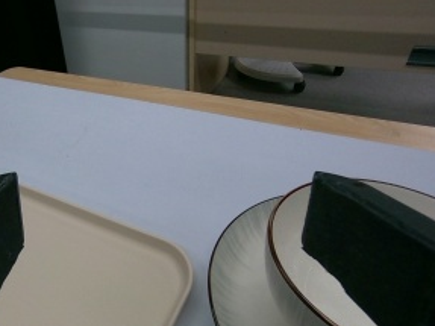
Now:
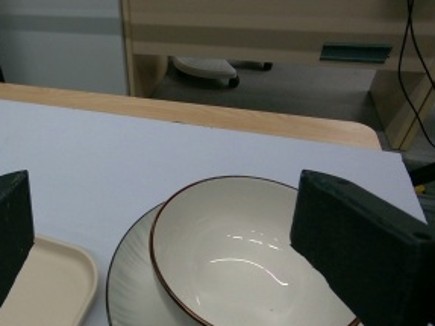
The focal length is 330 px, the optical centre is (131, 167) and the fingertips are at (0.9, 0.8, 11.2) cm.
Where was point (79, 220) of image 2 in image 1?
[166, 213]
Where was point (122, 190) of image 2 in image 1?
[207, 186]
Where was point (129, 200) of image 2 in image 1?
[216, 197]
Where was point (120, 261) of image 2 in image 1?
[219, 259]
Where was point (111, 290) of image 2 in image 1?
[213, 287]
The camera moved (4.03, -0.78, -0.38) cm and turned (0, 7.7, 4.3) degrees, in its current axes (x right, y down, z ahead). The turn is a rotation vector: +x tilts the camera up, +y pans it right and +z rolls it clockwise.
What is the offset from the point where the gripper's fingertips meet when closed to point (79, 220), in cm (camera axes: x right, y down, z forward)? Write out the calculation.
Match in image 1: (166, 213)
Lens distortion: small
With the camera's turn undone = (166, 213) rotated by (0, -7.7, -4.3) degrees = (125, 212)
Parallax in x = 125 - 79 = 46 px
Pixels from centre = 125 - 131 = -6 px
Depth = (focal length × move right - pixels from centre × move ahead) / parallax = (330 × 4.03 - (-6) × (-0.38)) / 46 = (1329.9 - 2.28) / 46 = 1327.62 / 46 = 28.9 cm
Right of the camera = (x - centre x) × depth / focal length = (79 - 131) × 28.9 / 330 = -4.6 cm
Down from the camera = (y - centre y) × depth / focal length = (220 - 167) × 28.9 / 330 = 4.6 cm
Offset = (right, down, depth) - fingertips = (-4.6, 4.6, 28.9) - (0.9, 0.8, 11.2) = (-5.5, 3.8, 17.7) cm
Between the fingers? no
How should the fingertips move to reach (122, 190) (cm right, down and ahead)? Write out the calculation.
Match in image 1: (207, 186)
Lens distortion: small
With the camera's turn undone = (207, 186) rotated by (0, -7.7, -4.3) degrees = (163, 182)
Parallax in x = 163 - 122 = 41 px
Pixels from centre = 163 - 131 = 32 px
Depth = (focal length × move right - pixels from centre × move ahead) / parallax = (330 × 4.03 - 32 × (-0.38)) / 41 = (1329.9 - (-12.16)) / 41 = 1342.06 / 41 = 32.7 cm
Right of the camera = (x - centre x) × depth / focal length = (122 - 131) × 32.7 / 330 = -0.9 cm
Down from the camera = (y - centre y) × depth / focal length = (190 - 167) × 32.7 / 330 = 2.3 cm
Offset = (right, down, depth) - fingertips = (-0.9, 2.3, 32.7) - (0.9, 0.8, 11.2) = (-1.8, 1.5, 21.5) cm
Between the fingers? no
